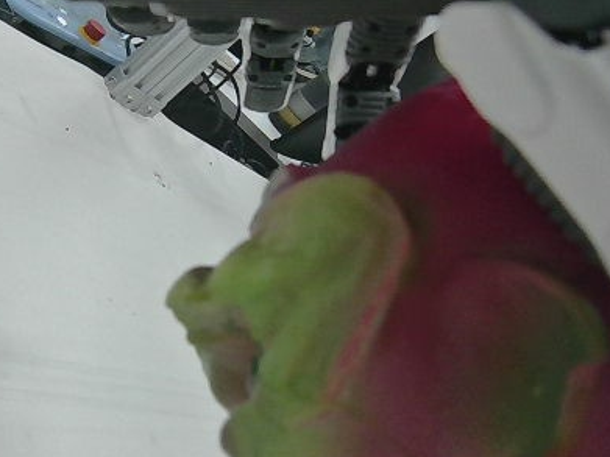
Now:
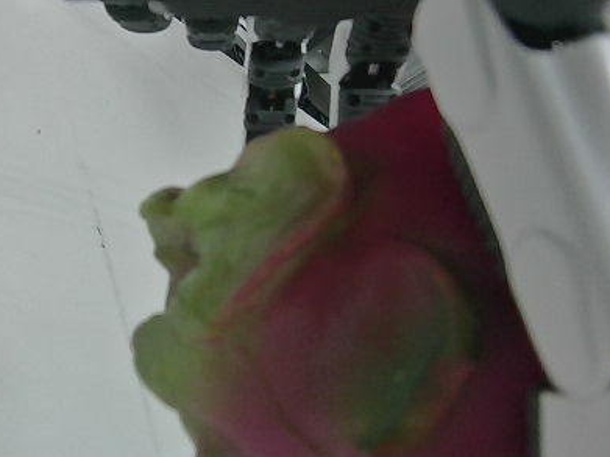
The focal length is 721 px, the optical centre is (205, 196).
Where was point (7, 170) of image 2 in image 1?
[184, 387]
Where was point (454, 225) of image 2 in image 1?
moved
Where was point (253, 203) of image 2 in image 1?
moved
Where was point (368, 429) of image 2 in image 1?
moved
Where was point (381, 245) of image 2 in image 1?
moved
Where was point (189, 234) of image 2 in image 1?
moved
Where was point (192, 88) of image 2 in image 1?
hidden
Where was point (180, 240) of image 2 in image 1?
moved
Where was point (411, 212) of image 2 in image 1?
moved
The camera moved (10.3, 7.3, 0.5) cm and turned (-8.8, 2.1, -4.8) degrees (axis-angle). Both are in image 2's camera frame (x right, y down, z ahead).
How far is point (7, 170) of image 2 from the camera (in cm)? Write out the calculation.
Same point in image 1: (184, 387)
Lens distortion: small
Without the rotation = (184, 387) rotated by (8.8, -2.1, 4.8) degrees = (147, 269)
Disparity in x = 147 - 7 = 140 px
Pixels from centre = 147 - 205 = -58 px
Depth = (focal length * move right - pixels from centre * move ahead) / disparity = (721 * 10.3 - (-58) * 0.5) / 140 = (7426.3 - (-29)) / 140 = 7455.3 / 140 = 53.3 cm
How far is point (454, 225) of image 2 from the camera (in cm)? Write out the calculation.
Same point in image 1: it moved, so can't triangulate
Depth ≈ 9.9 cm
